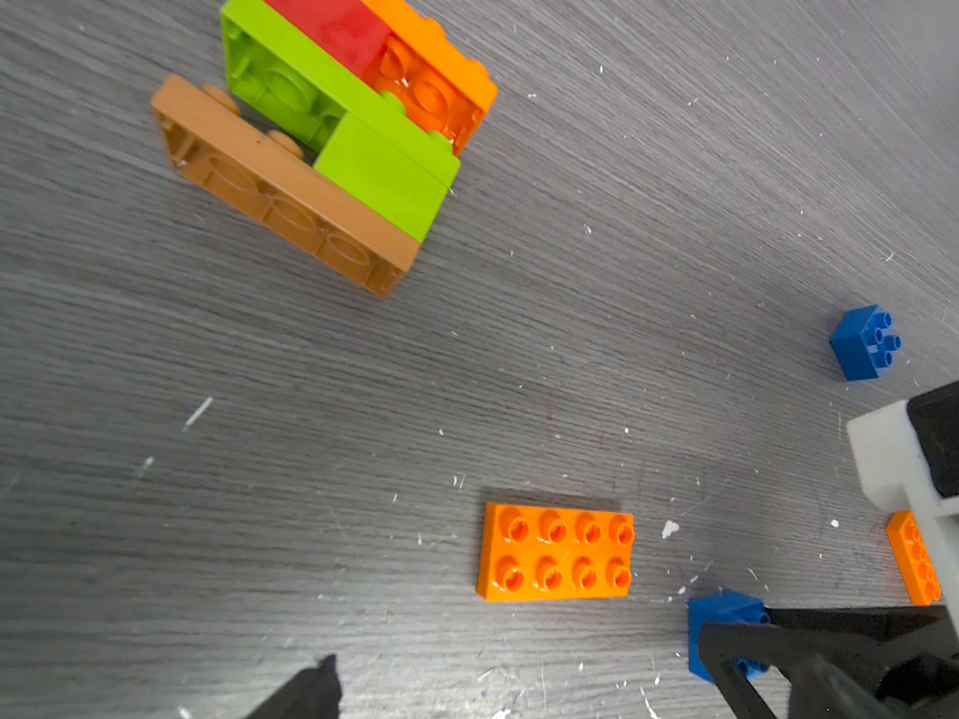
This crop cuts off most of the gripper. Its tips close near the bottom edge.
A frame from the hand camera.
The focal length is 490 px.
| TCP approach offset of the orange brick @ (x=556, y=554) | 8.1 cm. |
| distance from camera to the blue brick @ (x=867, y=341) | 29.6 cm. |
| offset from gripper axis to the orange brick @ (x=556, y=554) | Right 0.1 cm, down 3.6 cm. |
